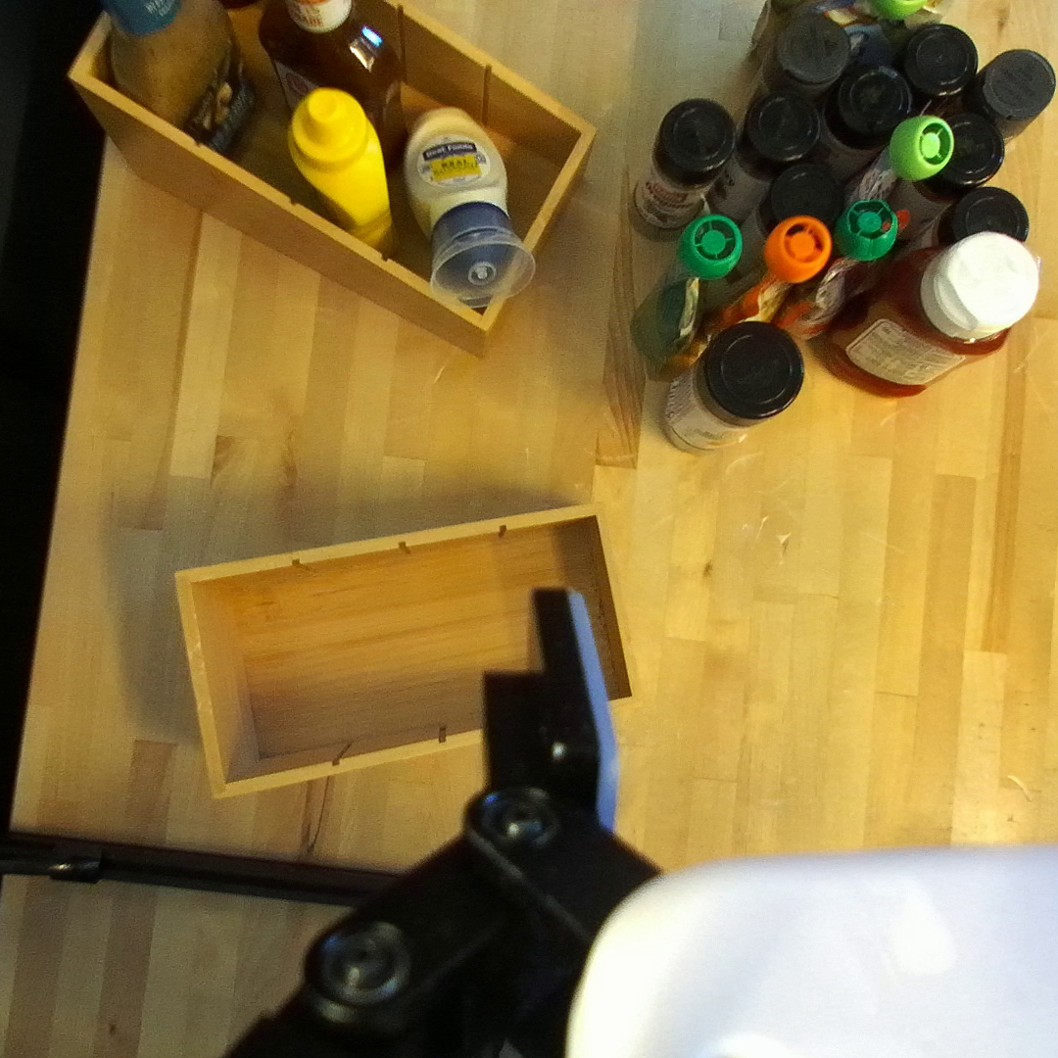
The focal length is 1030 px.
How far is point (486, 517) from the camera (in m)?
0.68
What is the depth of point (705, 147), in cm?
59.2
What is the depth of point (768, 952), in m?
0.07
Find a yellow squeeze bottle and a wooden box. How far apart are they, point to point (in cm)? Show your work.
Yellow squeeze bottle: at (328, 137), depth ≈ 54.4 cm
Wooden box: at (348, 637), depth ≈ 67.0 cm
Difference across the image ≈ 27.4 cm
Depth difference = 67.0 − 54.4 = 12.6 cm
Total distance = √(difference across the image² + depth difference²) = √(27.4² + 12.6²) = 30.2 cm
